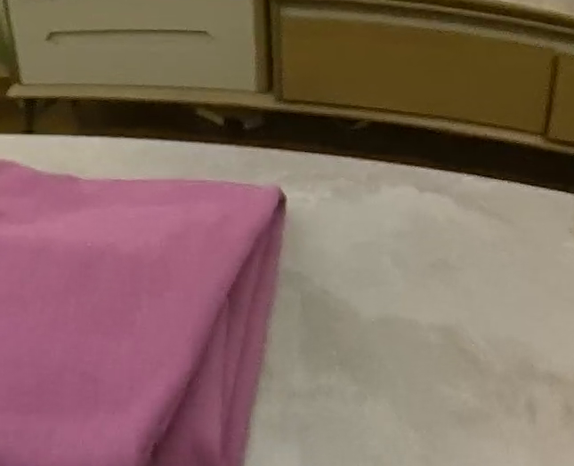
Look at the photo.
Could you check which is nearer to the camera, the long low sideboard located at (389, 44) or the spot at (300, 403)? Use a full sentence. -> Comparing how far the long low sideboard located at (389, 44) and the spot at (300, 403) are from the camera, the nearer is the spot at (300, 403).
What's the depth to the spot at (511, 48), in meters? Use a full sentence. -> The distance between the lens and the spot at (511, 48) is 1.347 meters.
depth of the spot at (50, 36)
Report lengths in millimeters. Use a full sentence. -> In this image, the depth of the spot at (50, 36) is roughly 1557 millimeters.
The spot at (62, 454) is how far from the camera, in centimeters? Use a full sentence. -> The range from the camera to the spot at (62, 454) is 23.2 centimeters.
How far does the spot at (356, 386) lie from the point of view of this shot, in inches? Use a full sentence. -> In this image, the depth of the spot at (356, 386) is roughly 13.3 inches.
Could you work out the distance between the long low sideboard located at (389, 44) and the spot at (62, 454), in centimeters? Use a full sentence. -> The vector from the long low sideboard located at (389, 44) to the spot at (62, 454) has a length of 131.0 centimeters.
